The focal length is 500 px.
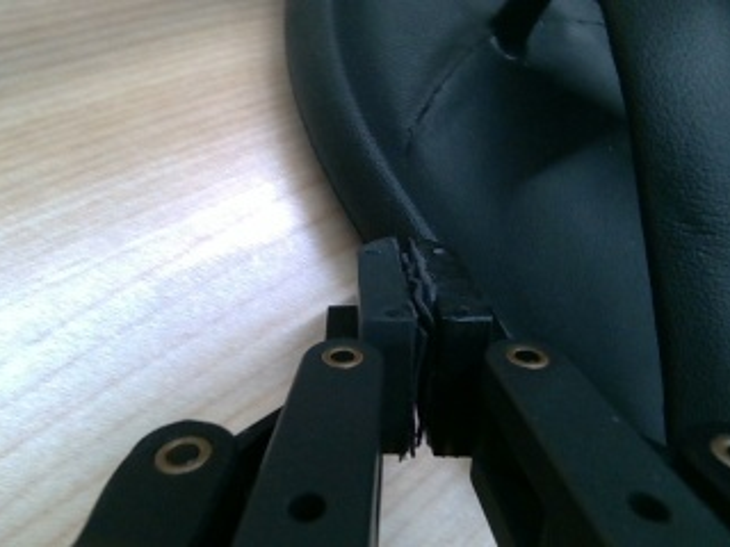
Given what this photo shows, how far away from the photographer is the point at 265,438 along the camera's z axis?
0.227 feet

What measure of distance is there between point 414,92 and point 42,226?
0.087 m

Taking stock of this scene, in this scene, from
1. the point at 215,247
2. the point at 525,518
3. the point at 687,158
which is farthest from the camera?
the point at 215,247

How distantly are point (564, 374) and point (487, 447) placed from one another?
1.7cm

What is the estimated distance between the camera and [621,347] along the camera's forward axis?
0.114 meters

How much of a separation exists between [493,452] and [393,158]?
2.33 inches

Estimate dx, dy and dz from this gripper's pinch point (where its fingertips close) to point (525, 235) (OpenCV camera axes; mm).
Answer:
(30, -11, 3)

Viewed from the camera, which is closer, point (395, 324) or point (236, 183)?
point (395, 324)

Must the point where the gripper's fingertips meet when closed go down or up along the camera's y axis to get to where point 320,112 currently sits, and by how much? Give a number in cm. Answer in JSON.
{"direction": "up", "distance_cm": 3.9}

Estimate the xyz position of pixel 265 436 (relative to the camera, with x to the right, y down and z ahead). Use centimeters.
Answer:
(-1.4, 2.3, 6.9)

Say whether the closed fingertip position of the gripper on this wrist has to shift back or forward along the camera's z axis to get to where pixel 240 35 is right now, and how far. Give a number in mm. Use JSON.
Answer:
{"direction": "forward", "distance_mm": 21}

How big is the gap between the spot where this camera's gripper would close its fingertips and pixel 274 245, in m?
0.031

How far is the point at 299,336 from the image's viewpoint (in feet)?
0.375

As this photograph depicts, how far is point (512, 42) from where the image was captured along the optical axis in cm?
13.7

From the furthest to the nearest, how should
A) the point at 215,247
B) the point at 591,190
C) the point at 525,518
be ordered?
the point at 591,190, the point at 215,247, the point at 525,518

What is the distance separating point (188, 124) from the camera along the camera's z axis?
4.73 inches

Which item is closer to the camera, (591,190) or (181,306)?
(181,306)

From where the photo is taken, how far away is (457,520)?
0.374ft

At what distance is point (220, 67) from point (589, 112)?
10.6 centimetres

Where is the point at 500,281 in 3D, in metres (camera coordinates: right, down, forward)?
(0.029, 0.002, 0.106)

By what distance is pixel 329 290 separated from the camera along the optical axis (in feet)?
0.394

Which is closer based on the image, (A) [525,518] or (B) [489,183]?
(A) [525,518]

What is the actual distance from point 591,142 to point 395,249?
85 millimetres

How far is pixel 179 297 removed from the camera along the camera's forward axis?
0.108m

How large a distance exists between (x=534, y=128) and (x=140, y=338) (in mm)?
108

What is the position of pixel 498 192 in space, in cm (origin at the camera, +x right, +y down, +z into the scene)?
(3.1, -1.9, 11.6)

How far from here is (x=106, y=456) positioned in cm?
9.5
